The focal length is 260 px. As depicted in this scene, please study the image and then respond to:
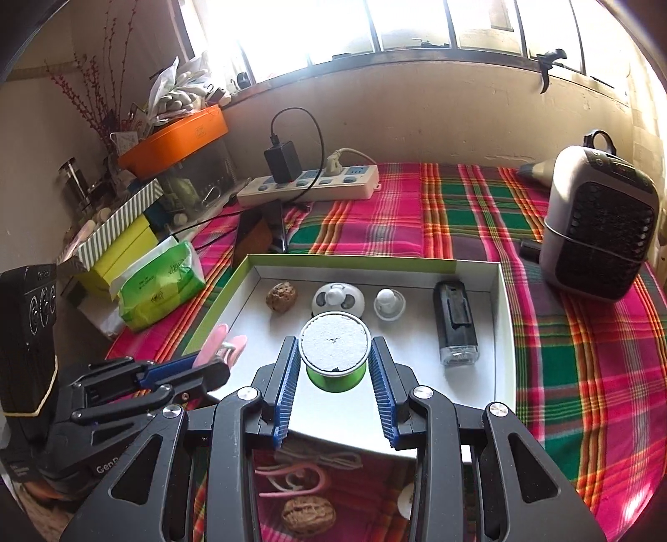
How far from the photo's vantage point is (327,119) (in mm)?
441

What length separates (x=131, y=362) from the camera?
0.463 feet

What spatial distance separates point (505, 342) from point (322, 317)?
0.124 metres

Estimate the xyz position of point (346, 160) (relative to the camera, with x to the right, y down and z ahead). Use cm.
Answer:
(2.8, -22.6, 45.0)

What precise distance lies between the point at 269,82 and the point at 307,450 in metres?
0.601

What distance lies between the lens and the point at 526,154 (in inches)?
13.32

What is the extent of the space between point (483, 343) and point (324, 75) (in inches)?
19.69

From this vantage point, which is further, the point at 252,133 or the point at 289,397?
the point at 252,133

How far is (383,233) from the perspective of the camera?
28.2 centimetres

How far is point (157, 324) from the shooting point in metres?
0.277

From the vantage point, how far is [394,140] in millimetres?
431

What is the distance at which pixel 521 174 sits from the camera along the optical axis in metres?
0.308

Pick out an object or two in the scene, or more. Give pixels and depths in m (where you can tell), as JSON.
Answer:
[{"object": "barred window", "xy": [375, 29]}, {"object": "green-based spool", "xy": [335, 355], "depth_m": 0.111}, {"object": "plaid tablecloth", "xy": [417, 208], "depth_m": 0.314}, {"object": "power strip", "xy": [316, 190], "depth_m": 0.374}]

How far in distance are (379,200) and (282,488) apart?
1.147 ft

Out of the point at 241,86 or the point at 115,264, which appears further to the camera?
the point at 241,86

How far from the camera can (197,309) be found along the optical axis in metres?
0.276

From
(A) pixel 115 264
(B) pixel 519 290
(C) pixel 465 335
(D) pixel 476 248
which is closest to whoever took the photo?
(C) pixel 465 335

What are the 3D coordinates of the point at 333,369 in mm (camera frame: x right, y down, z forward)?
(1, 39, 106)
